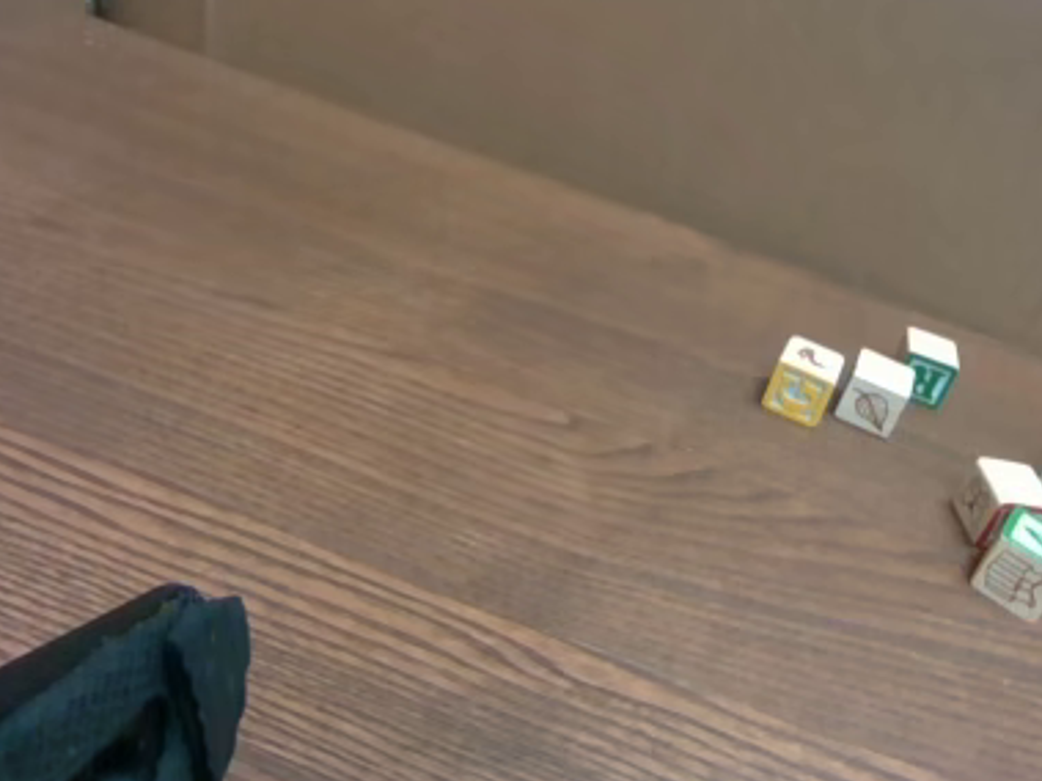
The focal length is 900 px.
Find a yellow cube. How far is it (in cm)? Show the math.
Position in the image: (806, 375)
Edges: (789, 416), (818, 348)
Size in the image = √((818 − 789)² + (416 − 348)²) = 74 px
Physical size ≈ 3.8 cm
Depth = focal length × physical size ÷ size in the image = 900 × 3.8 ÷ 74 = 46.2 cm
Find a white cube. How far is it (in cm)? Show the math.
Position in the image: (875, 394)
Edges: (861, 428), (890, 360)
Size in the image = √((890 − 861)² + (428 − 360)²) = 74 px
Physical size ≈ 3.9 cm
Depth = focal length × physical size ÷ size in the image = 900 × 3.9 ÷ 74 = 47.4 cm
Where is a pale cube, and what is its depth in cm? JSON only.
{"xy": [1026, 565], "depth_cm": 37.1}
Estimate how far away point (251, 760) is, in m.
0.239
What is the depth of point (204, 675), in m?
0.090
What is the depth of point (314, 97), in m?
0.646
